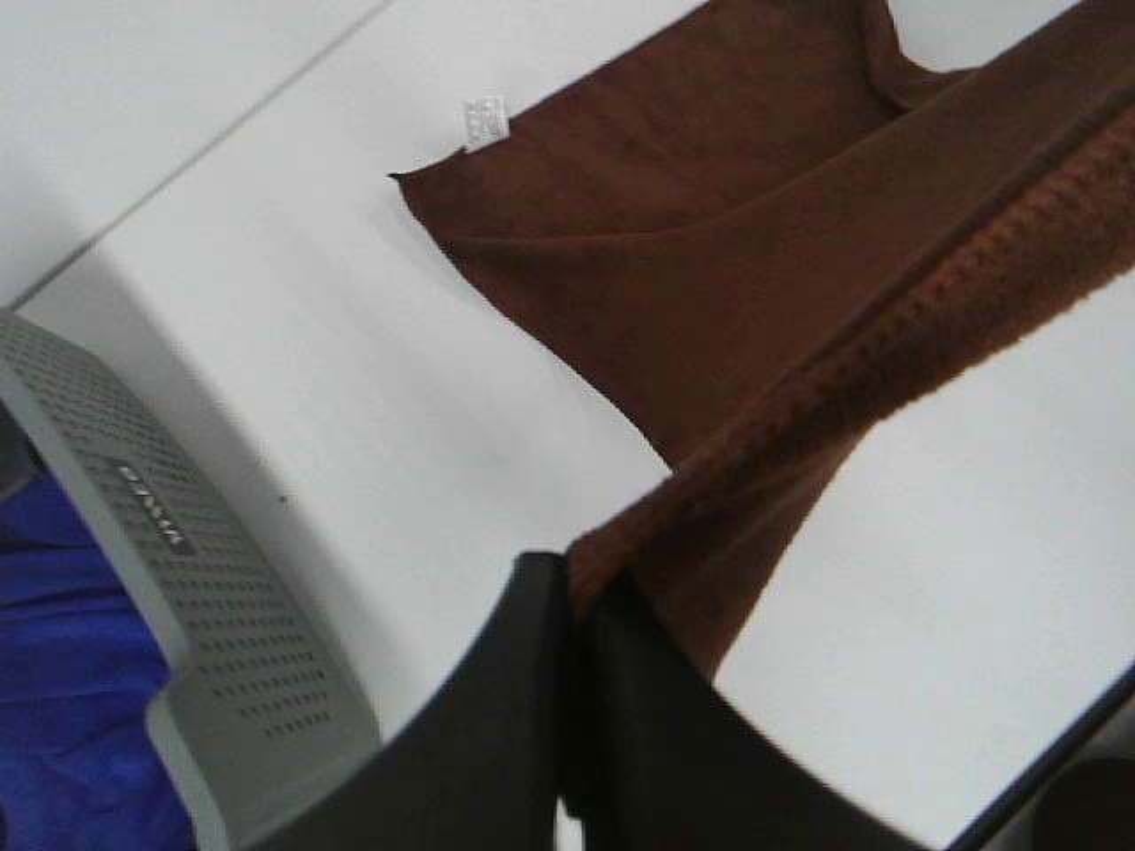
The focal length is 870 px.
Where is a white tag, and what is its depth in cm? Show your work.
Location: (486, 119)
Endpoints: (486, 96), (486, 144)
Size in pixels = 144 - 96 = 48 px
Actual size: about 3.1 cm
Depth = focal length * actual size / size in pixels = 870 * 3.1 / 48 = 56.2 cm
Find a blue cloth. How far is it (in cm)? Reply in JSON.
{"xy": [84, 780], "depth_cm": 39.8}
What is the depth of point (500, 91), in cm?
54.0
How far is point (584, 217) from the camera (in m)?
0.509
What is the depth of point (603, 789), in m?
0.082
